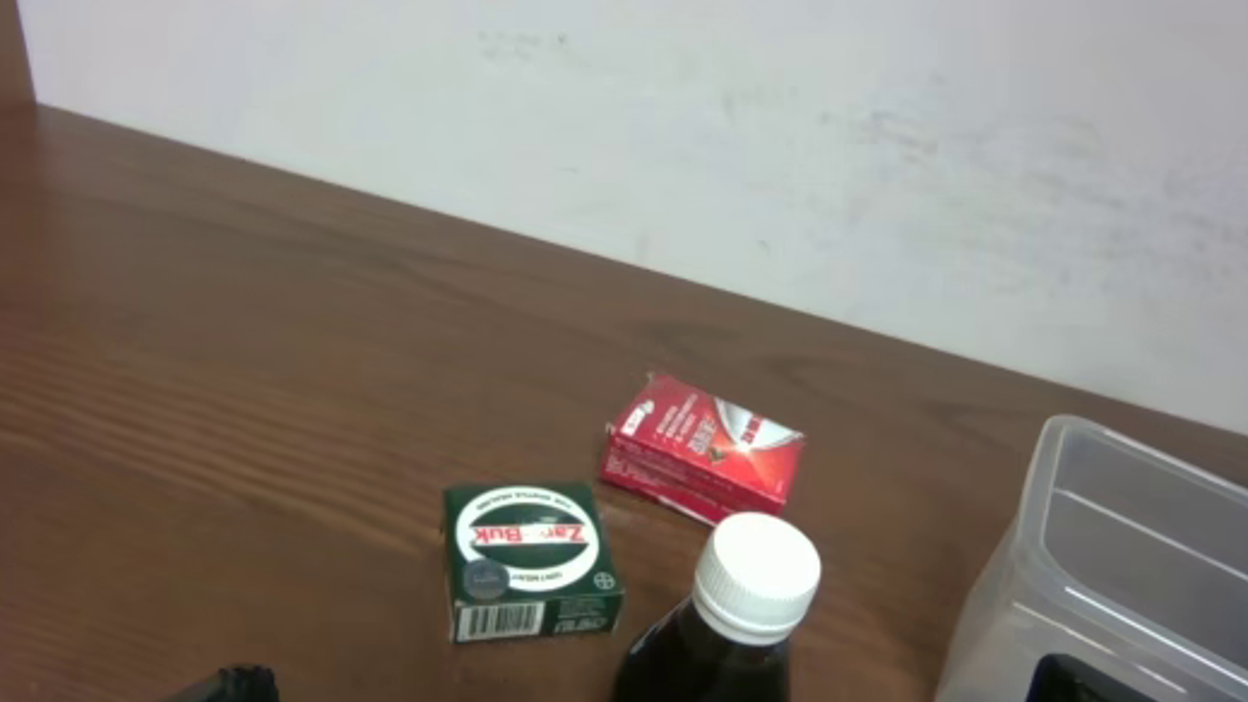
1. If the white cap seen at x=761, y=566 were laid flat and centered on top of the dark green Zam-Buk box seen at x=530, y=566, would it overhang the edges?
no
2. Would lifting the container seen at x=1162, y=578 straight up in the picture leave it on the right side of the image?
yes
